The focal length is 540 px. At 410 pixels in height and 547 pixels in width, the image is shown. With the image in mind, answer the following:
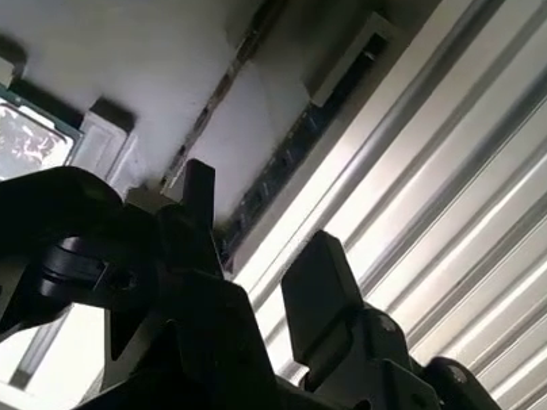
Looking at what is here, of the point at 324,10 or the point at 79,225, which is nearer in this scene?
the point at 79,225

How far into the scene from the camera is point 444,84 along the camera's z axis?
219 mm

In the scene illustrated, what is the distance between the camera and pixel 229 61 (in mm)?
204

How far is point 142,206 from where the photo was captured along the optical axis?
0.115m

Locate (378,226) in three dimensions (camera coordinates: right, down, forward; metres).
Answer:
(0.047, 0.010, 0.244)

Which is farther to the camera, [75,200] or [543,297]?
[543,297]

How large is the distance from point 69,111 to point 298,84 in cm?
9.0

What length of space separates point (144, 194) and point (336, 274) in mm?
51

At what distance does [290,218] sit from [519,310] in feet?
0.404

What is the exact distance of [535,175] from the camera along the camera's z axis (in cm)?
23.5

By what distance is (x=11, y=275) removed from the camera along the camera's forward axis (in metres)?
0.084

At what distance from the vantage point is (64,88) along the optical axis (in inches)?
8.10

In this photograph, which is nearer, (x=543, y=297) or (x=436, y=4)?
(x=436, y=4)

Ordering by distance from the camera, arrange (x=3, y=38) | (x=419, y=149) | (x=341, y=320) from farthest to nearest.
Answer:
1. (x=419, y=149)
2. (x=3, y=38)
3. (x=341, y=320)

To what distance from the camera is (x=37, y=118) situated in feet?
0.655

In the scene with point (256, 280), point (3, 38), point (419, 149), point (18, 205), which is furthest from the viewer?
point (256, 280)

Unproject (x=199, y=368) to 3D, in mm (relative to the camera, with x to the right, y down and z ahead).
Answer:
(-11, 23, 75)

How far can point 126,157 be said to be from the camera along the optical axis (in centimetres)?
21.7

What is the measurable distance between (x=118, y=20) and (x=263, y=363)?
158 mm

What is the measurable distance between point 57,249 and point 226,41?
0.131m

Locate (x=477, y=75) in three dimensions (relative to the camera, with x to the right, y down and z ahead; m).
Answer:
(0.079, -0.050, 0.218)

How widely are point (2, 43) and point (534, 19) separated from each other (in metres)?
0.199

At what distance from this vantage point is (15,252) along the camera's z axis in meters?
0.082
